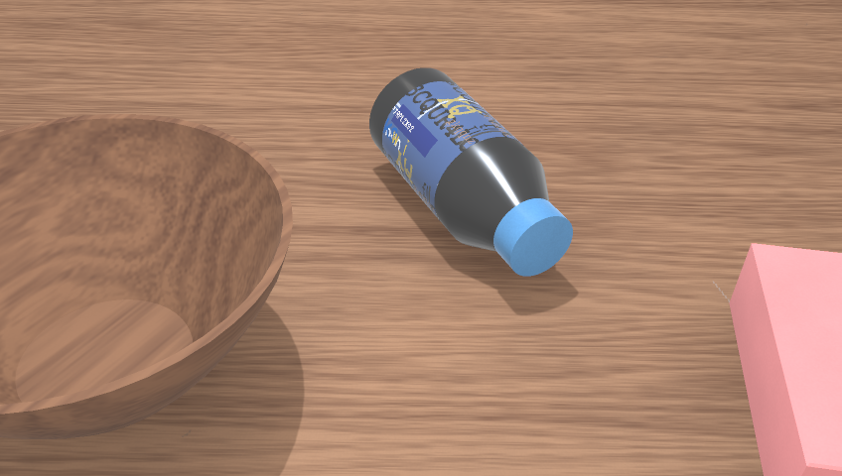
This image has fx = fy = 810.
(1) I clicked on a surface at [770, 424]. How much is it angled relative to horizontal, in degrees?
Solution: 90°
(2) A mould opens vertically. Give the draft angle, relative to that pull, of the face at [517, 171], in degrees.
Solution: 62°
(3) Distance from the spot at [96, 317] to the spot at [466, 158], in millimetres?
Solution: 162 millimetres
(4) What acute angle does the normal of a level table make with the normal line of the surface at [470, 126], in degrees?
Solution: 4°
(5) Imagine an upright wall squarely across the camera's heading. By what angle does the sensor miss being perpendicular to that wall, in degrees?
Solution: 50°
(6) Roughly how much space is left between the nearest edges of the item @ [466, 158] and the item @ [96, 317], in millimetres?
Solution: 77 millimetres
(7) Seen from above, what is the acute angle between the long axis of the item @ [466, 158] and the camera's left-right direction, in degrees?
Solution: 63°
